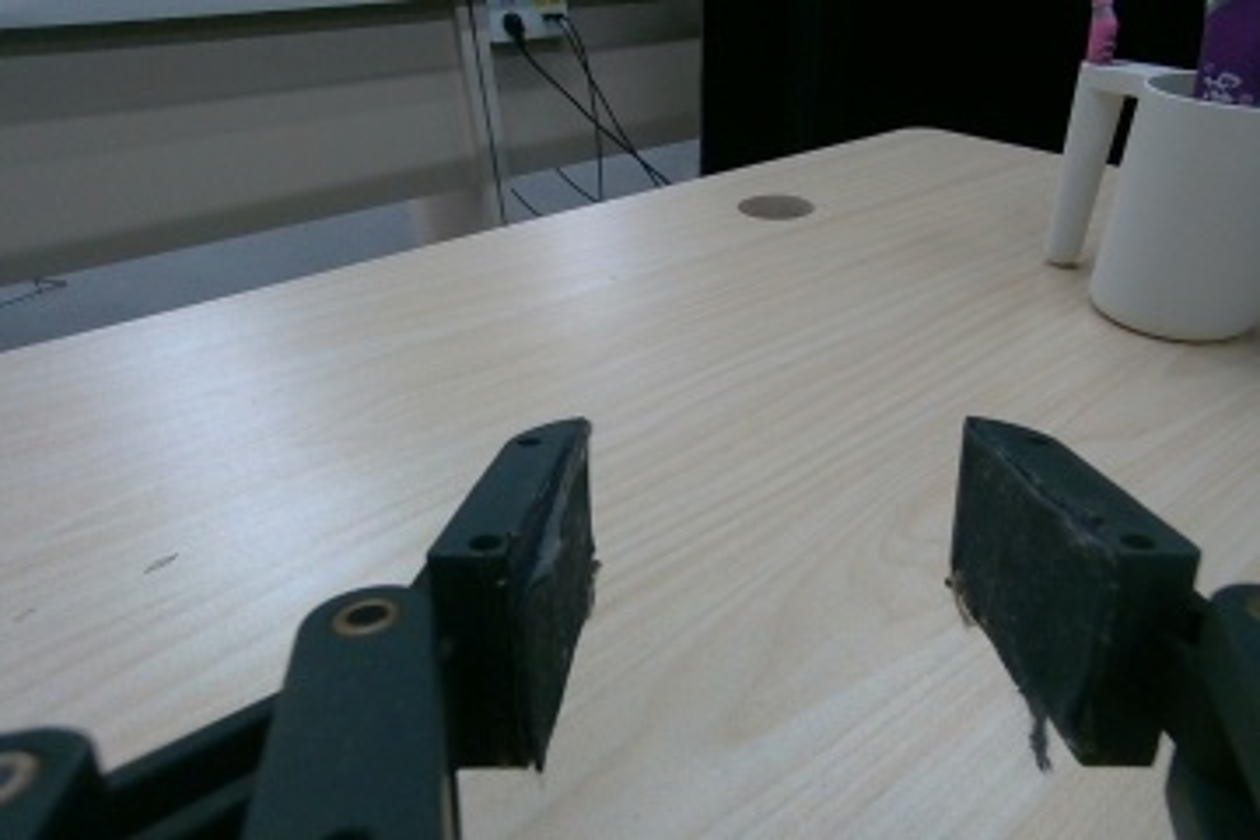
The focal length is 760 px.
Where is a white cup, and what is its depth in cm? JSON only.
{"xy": [1226, 166], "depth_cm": 28.2}
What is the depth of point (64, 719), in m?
0.18
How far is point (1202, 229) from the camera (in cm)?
29.8
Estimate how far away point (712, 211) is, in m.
0.48
